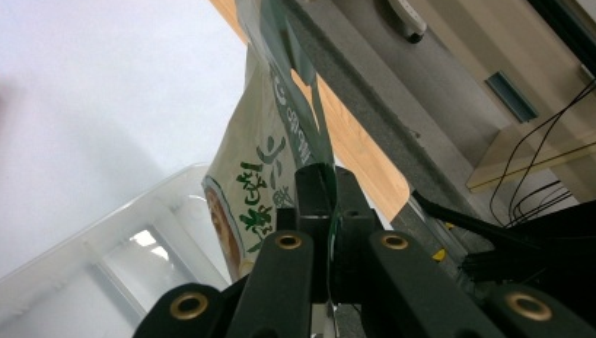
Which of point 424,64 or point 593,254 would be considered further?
point 424,64

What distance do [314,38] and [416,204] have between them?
2.721 ft

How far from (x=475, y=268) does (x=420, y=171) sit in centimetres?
42.6

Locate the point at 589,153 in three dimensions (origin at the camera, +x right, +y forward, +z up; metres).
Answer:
(0.979, 1.070, 0.051)

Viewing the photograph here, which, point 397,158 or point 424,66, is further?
point 424,66

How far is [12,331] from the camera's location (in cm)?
20.9

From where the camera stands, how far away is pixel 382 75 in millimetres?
1488

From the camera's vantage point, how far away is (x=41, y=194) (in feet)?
0.80

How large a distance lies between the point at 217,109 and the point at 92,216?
0.16 m

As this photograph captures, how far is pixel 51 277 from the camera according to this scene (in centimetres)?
22.8

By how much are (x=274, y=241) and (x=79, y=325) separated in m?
0.24

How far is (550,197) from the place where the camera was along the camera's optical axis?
1.31 meters

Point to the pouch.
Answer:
[252,191]

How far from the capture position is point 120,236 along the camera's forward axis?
0.845 ft

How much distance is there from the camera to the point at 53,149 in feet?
0.86

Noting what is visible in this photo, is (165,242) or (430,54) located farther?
(430,54)

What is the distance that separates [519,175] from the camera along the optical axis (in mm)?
1230

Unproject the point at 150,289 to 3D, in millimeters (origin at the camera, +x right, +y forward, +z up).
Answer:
(-119, 253, -97)
